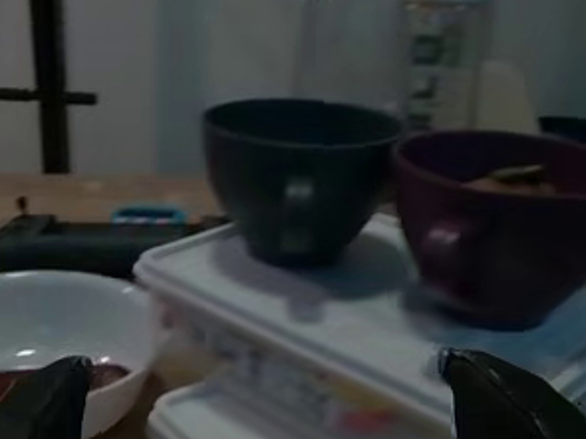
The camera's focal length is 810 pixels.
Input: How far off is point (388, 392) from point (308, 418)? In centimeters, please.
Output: Around 5.4 centimeters.
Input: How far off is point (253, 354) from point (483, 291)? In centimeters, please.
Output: Around 10.0 centimeters.
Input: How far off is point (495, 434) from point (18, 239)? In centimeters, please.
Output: Around 52.0 centimeters.
